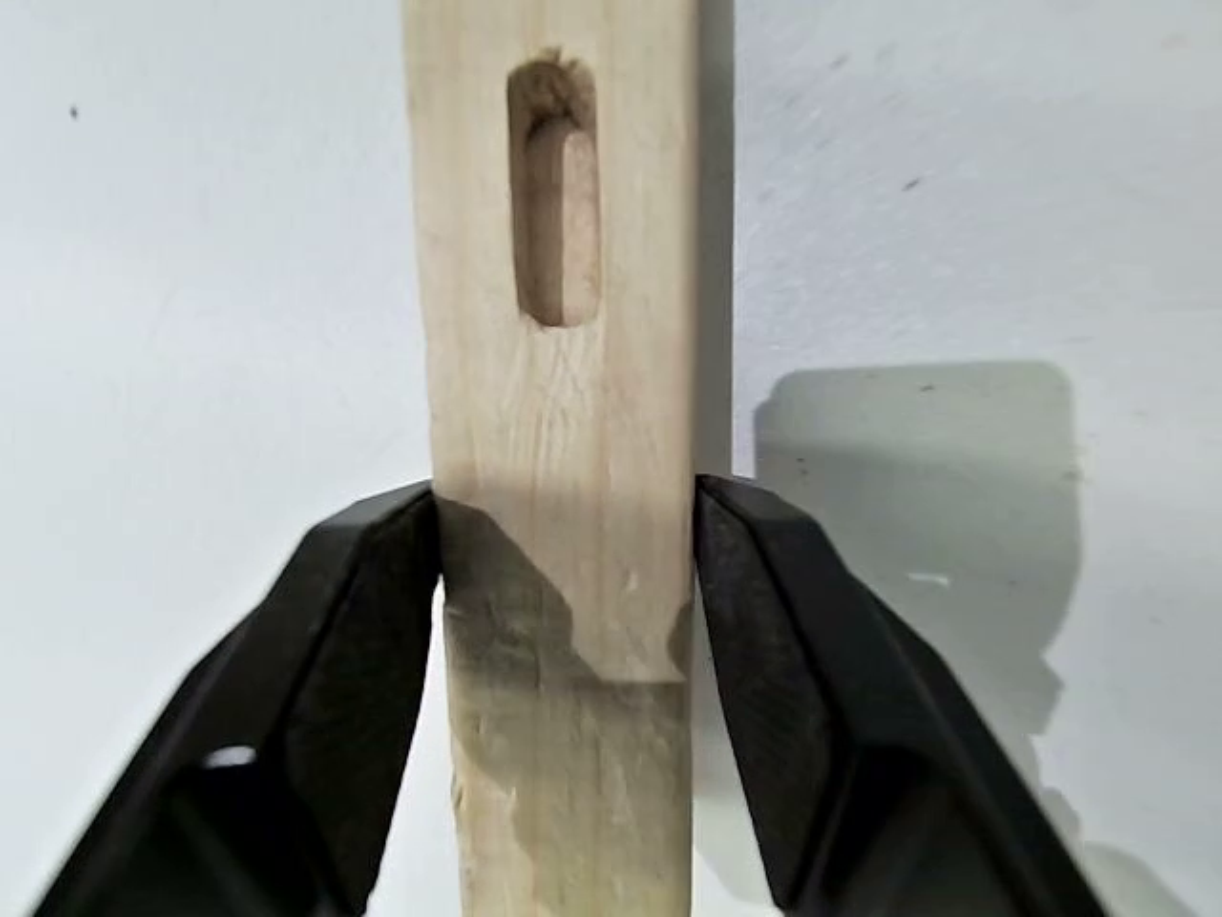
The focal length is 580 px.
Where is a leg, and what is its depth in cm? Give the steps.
Position in the image: (562, 363)
Opposite edges: (432, 458), (692, 458)
Size in pixels = 692 - 432 = 260 px
Real size ≈ 3.9 cm
Distance = focal length * real size / size in pixels = 580 * 3.9 / 260 = 8.7 cm
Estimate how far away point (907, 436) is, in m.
0.097
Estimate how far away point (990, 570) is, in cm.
9.8
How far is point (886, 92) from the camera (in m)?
0.087
